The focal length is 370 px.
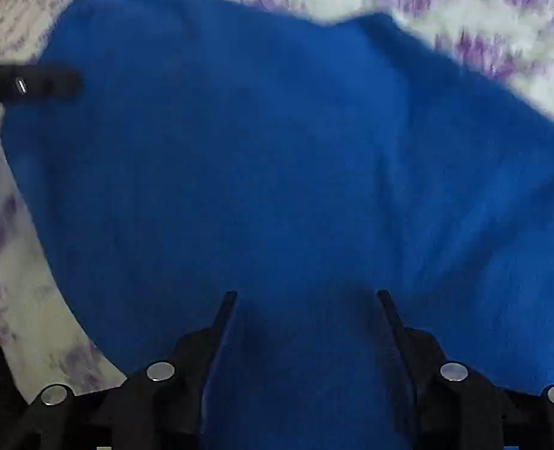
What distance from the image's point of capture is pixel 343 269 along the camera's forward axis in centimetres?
12.8

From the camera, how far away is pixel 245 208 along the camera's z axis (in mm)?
146

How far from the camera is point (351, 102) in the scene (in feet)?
0.500

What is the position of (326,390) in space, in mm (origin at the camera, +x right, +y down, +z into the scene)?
(15, 54, 111)

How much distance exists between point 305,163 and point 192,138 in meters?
0.056

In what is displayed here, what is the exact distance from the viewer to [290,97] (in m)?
0.160

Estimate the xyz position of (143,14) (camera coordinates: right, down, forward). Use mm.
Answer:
(-92, -137, 205)

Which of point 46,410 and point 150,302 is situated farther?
point 150,302

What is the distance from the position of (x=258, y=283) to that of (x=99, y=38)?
0.648 ft

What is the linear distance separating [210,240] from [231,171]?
3.1 cm

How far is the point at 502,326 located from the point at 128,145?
0.180 meters

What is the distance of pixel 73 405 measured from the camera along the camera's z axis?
6.7 cm

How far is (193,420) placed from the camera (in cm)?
7.0

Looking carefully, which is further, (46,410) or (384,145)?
(384,145)

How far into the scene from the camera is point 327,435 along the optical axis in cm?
10.5

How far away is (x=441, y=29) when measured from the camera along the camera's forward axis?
0.176 m

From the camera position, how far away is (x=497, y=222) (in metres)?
0.113

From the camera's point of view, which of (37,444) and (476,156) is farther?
(476,156)

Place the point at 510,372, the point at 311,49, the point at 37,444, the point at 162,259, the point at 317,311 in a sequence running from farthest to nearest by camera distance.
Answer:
the point at 311,49
the point at 162,259
the point at 317,311
the point at 510,372
the point at 37,444

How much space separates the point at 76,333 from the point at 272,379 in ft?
0.336

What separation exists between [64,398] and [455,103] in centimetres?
16.6

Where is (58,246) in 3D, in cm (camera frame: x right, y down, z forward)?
(-11.3, 1.2, 16.7)

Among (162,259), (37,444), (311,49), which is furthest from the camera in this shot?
(311,49)
